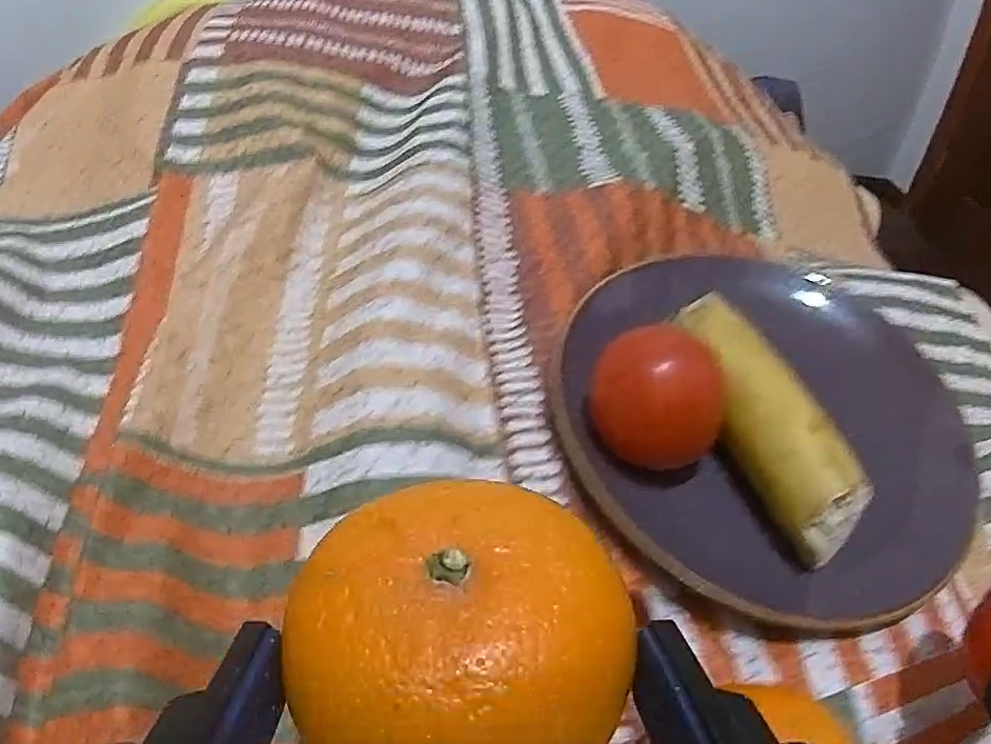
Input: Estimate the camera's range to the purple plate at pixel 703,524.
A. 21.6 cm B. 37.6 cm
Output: A. 21.6 cm
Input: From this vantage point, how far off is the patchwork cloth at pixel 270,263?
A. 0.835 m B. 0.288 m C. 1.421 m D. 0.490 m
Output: B. 0.288 m
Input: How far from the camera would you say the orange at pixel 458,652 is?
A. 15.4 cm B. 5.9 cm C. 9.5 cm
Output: C. 9.5 cm
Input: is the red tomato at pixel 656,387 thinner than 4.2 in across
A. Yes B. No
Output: A. Yes
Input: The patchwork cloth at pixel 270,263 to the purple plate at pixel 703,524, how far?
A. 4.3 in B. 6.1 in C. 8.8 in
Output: C. 8.8 in
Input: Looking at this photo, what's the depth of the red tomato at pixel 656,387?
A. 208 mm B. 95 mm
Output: A. 208 mm
